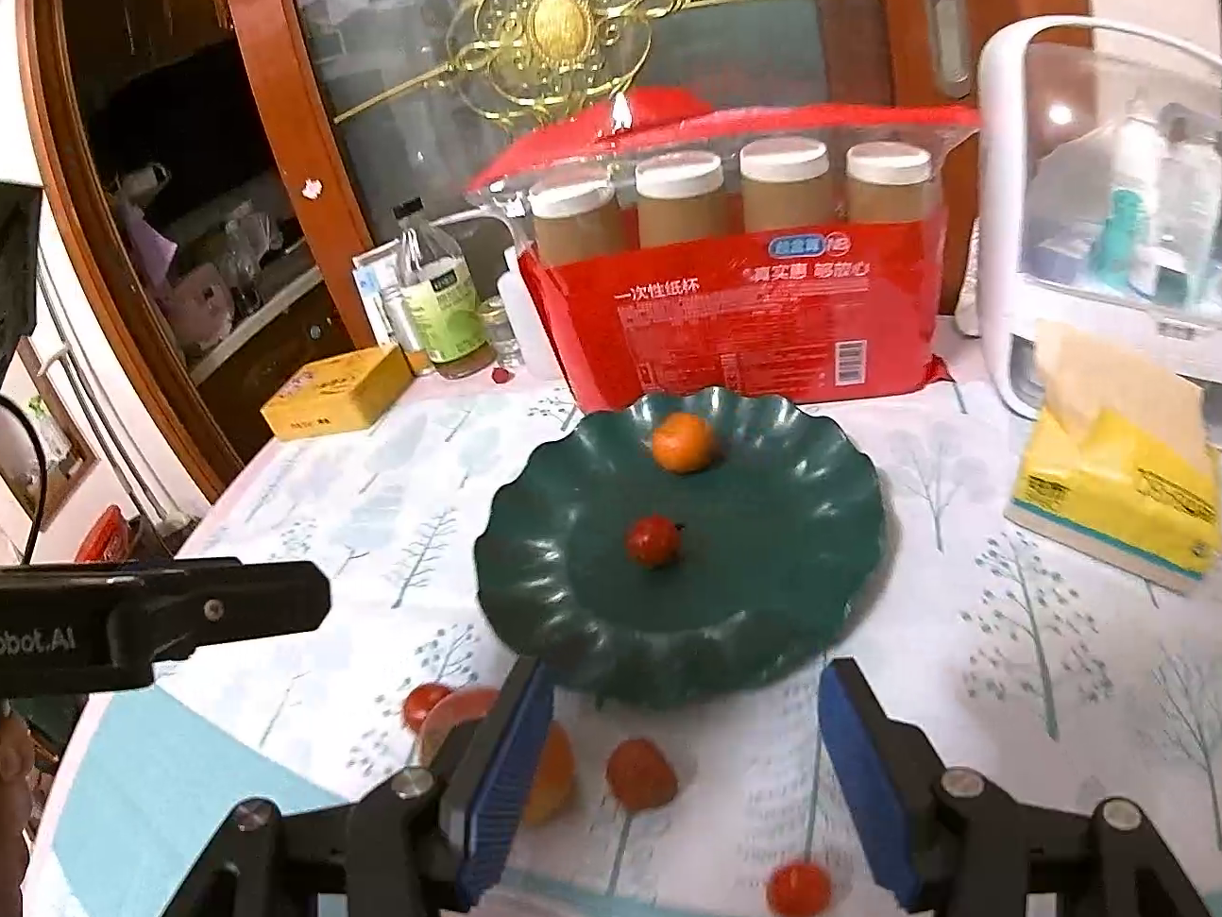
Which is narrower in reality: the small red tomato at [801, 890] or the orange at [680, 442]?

the small red tomato

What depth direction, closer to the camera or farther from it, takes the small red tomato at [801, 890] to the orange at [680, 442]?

farther

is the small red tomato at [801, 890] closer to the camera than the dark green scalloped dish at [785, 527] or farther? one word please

closer

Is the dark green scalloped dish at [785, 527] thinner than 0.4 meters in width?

yes

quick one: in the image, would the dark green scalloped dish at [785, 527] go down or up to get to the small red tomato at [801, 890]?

down

